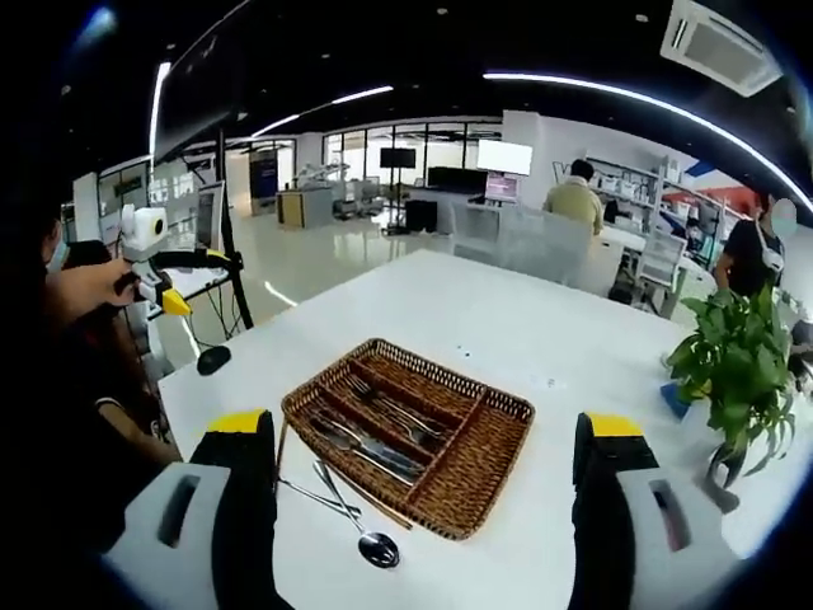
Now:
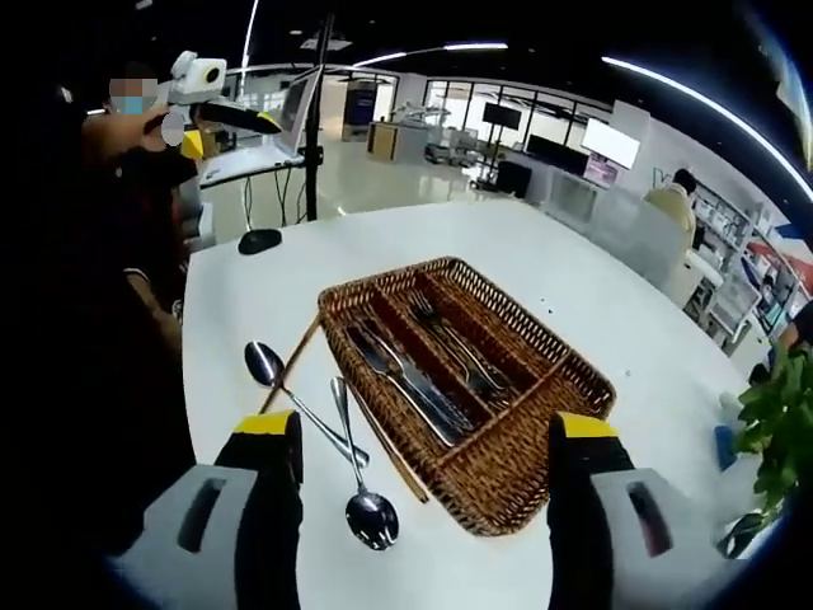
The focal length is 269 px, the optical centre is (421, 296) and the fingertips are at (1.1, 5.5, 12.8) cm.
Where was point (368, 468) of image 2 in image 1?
[362, 517]
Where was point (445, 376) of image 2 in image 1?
[392, 438]
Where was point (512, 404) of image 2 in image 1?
[447, 444]
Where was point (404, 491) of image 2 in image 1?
[393, 525]
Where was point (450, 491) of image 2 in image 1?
[421, 515]
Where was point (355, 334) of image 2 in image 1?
[317, 425]
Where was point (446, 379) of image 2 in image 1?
[394, 440]
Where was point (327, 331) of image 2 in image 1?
[295, 428]
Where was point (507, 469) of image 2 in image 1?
[461, 489]
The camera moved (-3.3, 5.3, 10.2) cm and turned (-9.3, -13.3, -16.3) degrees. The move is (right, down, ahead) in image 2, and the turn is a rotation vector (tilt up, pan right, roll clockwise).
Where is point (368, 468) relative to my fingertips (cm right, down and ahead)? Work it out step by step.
Same point in image 1: (362, 517)
Lens distortion: too large to triangulate
Depth by eye ≈ 22.3 cm
Right of the camera ≈ -5.2 cm
Down from the camera ≈ 17.0 cm
Offset = (right, down, depth) - fingertips = (-5.2, 17.0, 22.3) - (1.1, 5.5, 12.8) = (-6.3, 11.5, 9.5) cm
Would closing now pinch that exact spot? no
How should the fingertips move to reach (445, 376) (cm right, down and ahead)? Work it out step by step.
Same point in image 1: (392, 438)
Lens distortion: too large to triangulate
Depth by eye ≈ 29.3 cm
Right of the camera ≈ 2.7 cm
Down from the camera ≈ 9.0 cm
Offset = (right, down, depth) - fingertips = (2.7, 9.0, 29.3) - (1.1, 5.5, 12.8) = (1.6, 3.5, 16.5) cm
Would closing now pinch that exact spot? no
